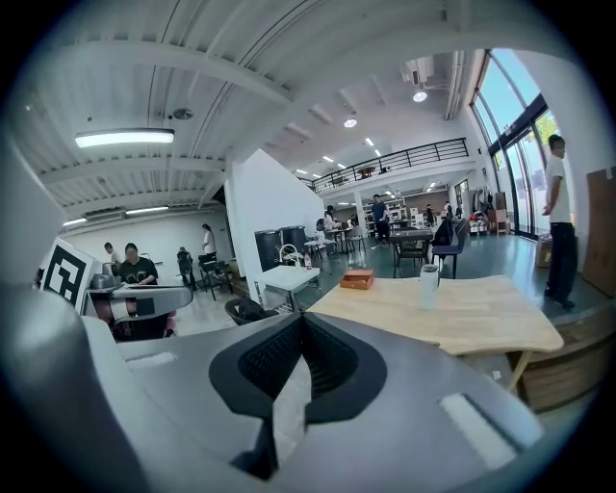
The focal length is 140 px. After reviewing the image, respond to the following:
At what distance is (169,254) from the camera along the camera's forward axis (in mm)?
3703

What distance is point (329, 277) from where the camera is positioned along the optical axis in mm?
2598

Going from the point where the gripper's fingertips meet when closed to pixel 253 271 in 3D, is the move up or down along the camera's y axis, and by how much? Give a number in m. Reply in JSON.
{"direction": "down", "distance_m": 0.435}

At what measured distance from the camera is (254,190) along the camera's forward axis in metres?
3.065

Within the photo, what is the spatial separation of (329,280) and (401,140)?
673.0cm

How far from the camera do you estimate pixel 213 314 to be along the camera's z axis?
226.7 cm

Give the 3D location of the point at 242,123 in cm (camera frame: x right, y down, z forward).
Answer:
(-87.3, -163.3, 157.7)

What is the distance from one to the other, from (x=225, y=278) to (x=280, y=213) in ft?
7.313

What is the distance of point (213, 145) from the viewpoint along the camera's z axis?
187.6cm

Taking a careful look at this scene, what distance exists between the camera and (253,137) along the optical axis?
66.70 inches

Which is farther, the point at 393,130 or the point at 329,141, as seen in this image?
the point at 329,141

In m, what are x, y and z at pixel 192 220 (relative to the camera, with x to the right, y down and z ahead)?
(-3.914, -0.790, 4.301)

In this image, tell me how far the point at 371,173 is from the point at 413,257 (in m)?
5.946

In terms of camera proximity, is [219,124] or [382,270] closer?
[219,124]

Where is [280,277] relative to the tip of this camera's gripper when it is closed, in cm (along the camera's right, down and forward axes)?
(-26.1, 32.0, 140.6)

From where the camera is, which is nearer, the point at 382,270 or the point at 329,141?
the point at 382,270

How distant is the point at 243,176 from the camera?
2.331m

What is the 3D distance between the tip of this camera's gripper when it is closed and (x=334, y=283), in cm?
234.0

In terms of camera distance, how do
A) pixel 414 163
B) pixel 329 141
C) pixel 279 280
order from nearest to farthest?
pixel 279 280 → pixel 414 163 → pixel 329 141

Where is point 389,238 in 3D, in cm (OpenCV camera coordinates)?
(118.5, -6.3, 190.4)

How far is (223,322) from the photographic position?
2.006 m

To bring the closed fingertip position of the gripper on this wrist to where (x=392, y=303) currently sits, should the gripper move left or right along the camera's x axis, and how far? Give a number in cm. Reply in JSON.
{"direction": "right", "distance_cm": 53.5}

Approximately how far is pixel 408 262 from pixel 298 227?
250.2 centimetres

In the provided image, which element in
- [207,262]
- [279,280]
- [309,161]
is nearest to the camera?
[279,280]

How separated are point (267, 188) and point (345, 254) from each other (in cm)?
276.3

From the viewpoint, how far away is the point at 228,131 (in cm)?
165.7

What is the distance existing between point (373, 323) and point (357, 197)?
6352 mm
